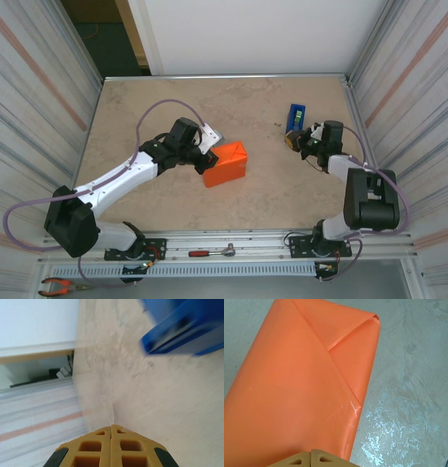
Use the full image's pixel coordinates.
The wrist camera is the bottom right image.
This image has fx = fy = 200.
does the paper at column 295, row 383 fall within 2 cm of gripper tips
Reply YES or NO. NO
